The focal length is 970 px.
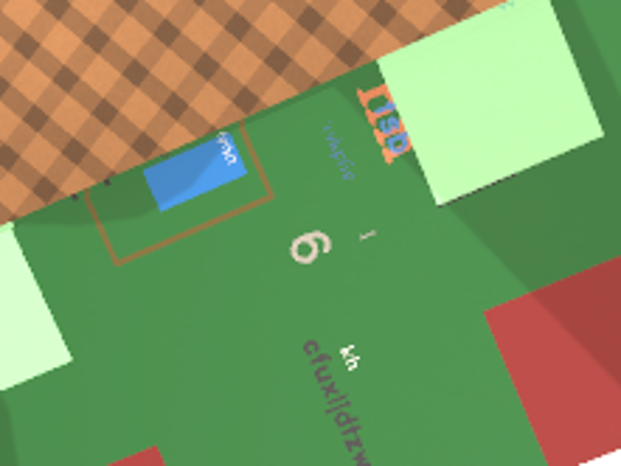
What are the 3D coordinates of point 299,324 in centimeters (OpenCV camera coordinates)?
(-0.1, 1.1, 12.3)

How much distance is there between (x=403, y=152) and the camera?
0.118 m

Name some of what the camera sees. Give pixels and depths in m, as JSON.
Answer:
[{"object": "book", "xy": [574, 380], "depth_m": 0.116}]

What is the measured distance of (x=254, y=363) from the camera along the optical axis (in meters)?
0.124

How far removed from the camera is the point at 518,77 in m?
0.115

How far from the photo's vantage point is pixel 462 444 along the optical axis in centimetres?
11.9

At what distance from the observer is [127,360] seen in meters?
0.128

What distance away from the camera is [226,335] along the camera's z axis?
0.409 feet

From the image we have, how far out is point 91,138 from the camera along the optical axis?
0.532 feet

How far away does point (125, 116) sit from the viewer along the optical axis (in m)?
0.161

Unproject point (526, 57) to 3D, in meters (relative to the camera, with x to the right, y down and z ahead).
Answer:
(0.026, -0.021, 0.114)
